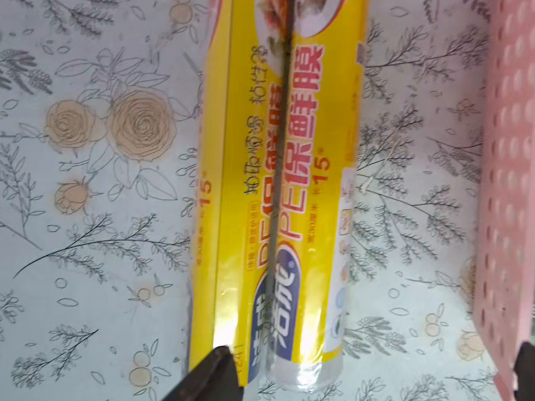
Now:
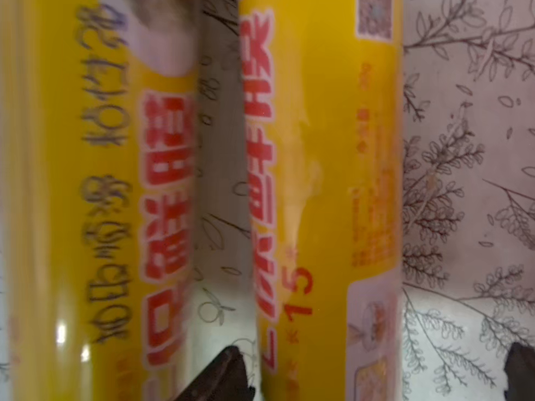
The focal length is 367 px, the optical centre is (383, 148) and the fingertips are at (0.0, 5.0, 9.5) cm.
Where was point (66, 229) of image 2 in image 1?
[239, 137]
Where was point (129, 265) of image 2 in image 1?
[260, 158]
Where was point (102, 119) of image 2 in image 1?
[256, 92]
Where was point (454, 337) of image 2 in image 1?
[412, 228]
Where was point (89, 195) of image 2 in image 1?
[249, 124]
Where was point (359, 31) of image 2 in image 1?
[356, 61]
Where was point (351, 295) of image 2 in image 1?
[343, 174]
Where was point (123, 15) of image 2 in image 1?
[267, 50]
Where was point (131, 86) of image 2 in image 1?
[267, 79]
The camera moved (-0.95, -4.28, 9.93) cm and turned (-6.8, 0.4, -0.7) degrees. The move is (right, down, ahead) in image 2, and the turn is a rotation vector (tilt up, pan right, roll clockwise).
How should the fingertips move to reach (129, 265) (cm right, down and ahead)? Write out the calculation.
In image 1: (260, 158)
Lens distortion: small
Corrected for the turn = (260, 158) rotated by (6.8, -0.4, 0.7) degrees = (257, 113)
Parallax in y = 113 − 265 = -152 px
Pixels from centre = 113 − 148 = -35 px
Depth = (focal length × move down − pixels from centre × move ahead) ÷ parallax = (367 × (-4.28) − (-35) × 9.93) ÷ (-152) = (-1570.76 − (-347.55)) ÷ (-152) = -1223.21 ÷ (-152) = 8.0 cm
Right of the camera ≈ -5.5 cm
Down from the camera ≈ 2.4 cm
From the fingertips = (right, down, depth) − fingertips = (-5.5, 2.4, 8.0) − (0.0, 5.0, 9.5) = (-5.5, -2.6, -1.5) cm
If I closed now, would that point be between the fingertips? no
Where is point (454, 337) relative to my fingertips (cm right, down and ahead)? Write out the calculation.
In image 1: (412, 228)
Lens distortion: small
Corrected for the turn = (412, 228) rotated by (6.8, -0.4, 0.7) degrees = (408, 184)
Parallax in y = 184 − 337 = -153 px
Pixels from centre = 184 − 148 = 36 px
Depth = (focal length × move down − pixels from centre × move ahead) ÷ parallax = (367 × (-4.28) − 36 × 9.93) ÷ (-153) = (-1570.76 − 357.48) ÷ (-153) = -1928.24 ÷ (-153) = 12.6 cm
Right of the camera ≈ 2.5 cm
Down from the camera ≈ 6.1 cm
From the fingertips = (right, down, depth) − fingertips = (2.5, 6.1, 12.6) − (0.0, 5.0, 9.5) = (2.5, 1.1, 3.1) cm
If I closed now, would that point be between the fingertips? no
